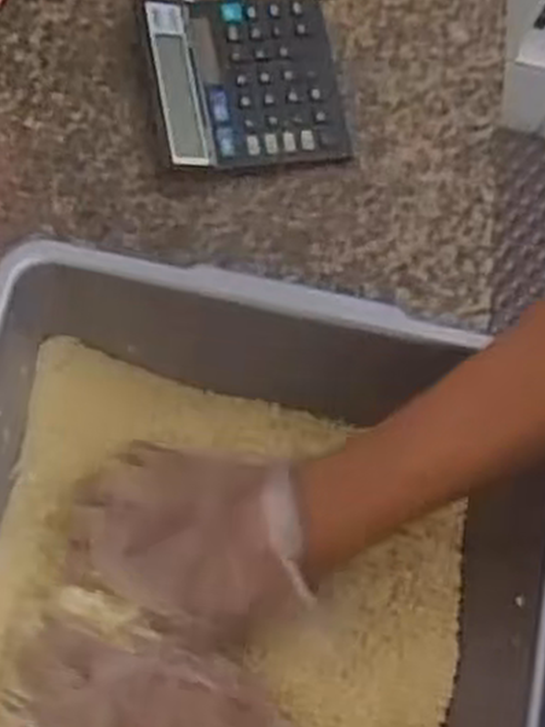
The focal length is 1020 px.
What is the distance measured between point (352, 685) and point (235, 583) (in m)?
0.093

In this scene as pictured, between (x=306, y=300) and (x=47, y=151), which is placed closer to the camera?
(x=306, y=300)

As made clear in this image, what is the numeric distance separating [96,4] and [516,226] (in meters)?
0.496

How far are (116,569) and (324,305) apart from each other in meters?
0.174

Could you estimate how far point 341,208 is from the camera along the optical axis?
0.692m

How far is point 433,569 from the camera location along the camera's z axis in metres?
0.586

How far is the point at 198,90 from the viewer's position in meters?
0.681

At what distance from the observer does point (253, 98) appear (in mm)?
693

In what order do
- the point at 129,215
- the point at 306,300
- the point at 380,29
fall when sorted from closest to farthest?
the point at 306,300, the point at 129,215, the point at 380,29

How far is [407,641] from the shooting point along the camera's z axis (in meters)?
0.567

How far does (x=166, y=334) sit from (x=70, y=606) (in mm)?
168

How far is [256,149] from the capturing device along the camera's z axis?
0.686 metres

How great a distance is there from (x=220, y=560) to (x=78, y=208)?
265 mm

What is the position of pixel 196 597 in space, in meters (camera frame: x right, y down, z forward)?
(-0.040, 0.122, 0.526)

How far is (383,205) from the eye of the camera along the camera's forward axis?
27.45 inches

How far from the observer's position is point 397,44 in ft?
2.438

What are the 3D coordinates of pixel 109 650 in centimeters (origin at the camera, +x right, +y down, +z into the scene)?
(-8.5, 15.0, 51.9)

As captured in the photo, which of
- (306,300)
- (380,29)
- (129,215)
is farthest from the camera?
(380,29)

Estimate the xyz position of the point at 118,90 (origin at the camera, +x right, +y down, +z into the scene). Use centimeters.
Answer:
(-10.5, -18.3, 69.6)

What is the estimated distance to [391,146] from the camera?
28.10 inches

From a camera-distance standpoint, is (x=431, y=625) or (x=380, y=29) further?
(x=380, y=29)

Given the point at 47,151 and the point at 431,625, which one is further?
the point at 47,151

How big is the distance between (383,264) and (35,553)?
0.954 feet
